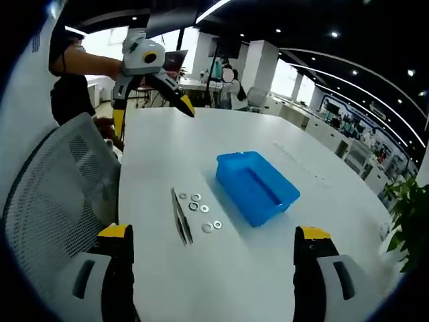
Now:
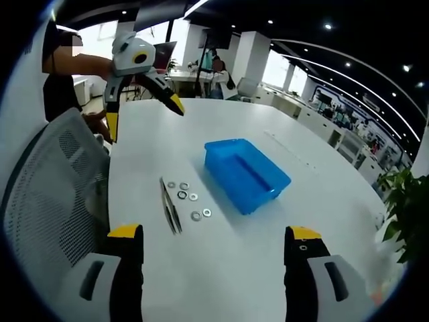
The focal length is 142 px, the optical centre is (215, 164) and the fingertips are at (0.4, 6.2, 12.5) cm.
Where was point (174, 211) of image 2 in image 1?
[186, 222]
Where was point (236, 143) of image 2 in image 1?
[247, 155]
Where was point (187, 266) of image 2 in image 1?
[197, 277]
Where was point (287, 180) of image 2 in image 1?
[296, 193]
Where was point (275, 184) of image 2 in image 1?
[285, 197]
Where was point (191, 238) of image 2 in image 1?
[201, 250]
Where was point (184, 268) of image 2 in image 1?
[194, 279]
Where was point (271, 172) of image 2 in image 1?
[281, 185]
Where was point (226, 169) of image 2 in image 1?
[238, 181]
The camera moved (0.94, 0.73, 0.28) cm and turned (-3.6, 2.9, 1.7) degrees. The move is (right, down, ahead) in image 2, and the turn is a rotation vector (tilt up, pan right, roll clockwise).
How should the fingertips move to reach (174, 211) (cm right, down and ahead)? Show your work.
Same point in image 1: (186, 222)
Lens distortion: small
Without the rotation = (186, 222) rotated by (3.6, -2.9, -1.7) degrees = (181, 213)
Shift in x = 181 − 174 = 7 px, too small to triangulate
Estimated depth ≈ 21.9 cm
Right of the camera ≈ -6.7 cm
Down from the camera ≈ 7.9 cm
From the fingertips = (right, down, depth) − fingertips = (-6.7, 7.9, 21.9) − (0.4, 6.2, 12.5) = (-7.1, 1.7, 9.4) cm
Is that point where the fingertips would close? no
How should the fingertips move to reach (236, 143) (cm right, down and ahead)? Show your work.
Same point in image 1: (247, 155)
Lens distortion: small
Without the rotation = (247, 155) rotated by (3.6, -2.9, -1.7) degrees = (239, 145)
Shift in x = 239 − 236 = 3 px, too small to triangulate
Estimated depth ≈ 35.3 cm
Right of the camera = (x − centre x) × depth / focal length = (236 − 215) × 35.3 / 142 = 5.2 cm
Down from the camera = (y − centre y) × depth / focal length = (143 − 164) × 35.3 / 142 = -5.2 cm
From the fingertips = (right, down, depth) − fingertips = (5.2, -5.2, 35.3) − (0.4, 6.2, 12.5) = (4.8, -11.4, 22.8) cm
Is that point where the fingertips would close? no
